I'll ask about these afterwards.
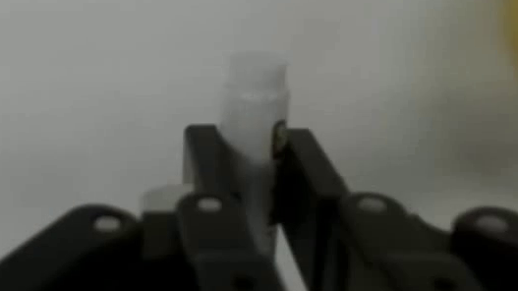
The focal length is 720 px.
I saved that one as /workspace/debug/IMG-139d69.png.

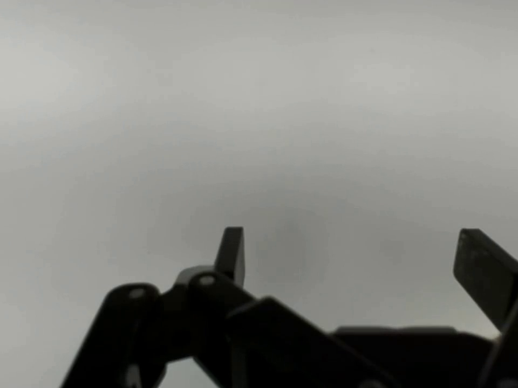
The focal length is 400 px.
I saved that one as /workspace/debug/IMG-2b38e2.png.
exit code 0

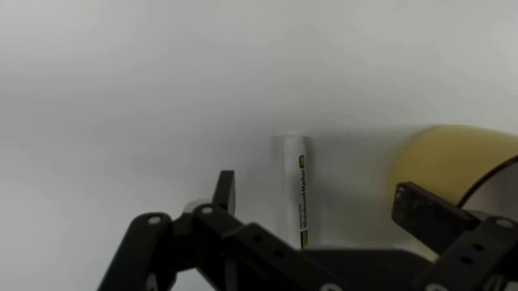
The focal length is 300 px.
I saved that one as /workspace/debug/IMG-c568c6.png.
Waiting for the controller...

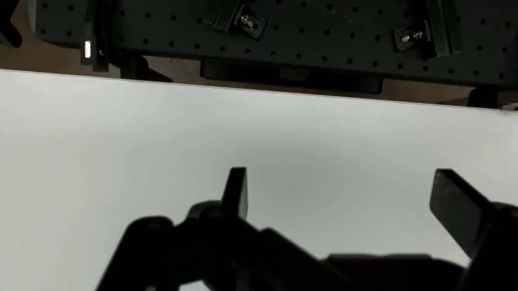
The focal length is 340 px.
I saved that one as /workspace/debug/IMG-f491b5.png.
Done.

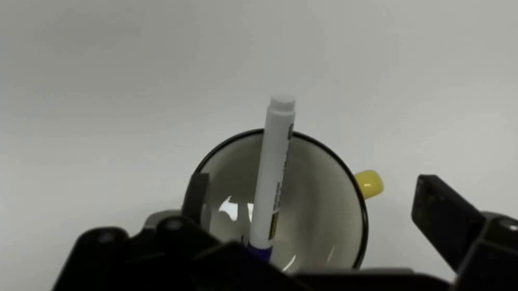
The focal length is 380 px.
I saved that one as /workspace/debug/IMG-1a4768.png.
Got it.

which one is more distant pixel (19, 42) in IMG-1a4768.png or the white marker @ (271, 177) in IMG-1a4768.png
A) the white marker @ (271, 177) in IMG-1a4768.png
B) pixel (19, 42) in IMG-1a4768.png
B
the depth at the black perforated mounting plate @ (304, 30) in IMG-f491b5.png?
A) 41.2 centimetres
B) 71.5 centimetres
A
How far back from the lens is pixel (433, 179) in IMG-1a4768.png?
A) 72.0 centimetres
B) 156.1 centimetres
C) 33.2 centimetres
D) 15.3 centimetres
D
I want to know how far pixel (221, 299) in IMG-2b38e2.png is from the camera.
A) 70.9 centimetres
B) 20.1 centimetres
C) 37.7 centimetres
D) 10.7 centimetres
D
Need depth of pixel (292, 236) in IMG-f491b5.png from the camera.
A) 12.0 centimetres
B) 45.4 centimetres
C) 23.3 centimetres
B
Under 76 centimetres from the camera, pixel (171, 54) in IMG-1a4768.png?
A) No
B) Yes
B
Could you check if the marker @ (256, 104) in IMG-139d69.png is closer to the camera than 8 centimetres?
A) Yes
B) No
B
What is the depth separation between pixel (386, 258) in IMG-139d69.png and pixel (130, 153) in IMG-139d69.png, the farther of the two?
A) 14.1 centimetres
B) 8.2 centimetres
A
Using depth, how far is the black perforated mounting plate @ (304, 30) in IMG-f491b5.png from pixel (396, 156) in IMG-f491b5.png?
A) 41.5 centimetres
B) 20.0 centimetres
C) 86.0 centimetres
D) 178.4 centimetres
B
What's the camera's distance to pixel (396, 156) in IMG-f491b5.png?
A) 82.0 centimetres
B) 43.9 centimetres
B
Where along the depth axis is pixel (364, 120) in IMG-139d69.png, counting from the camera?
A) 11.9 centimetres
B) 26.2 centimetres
B
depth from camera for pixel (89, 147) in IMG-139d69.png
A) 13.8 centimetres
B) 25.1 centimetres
B
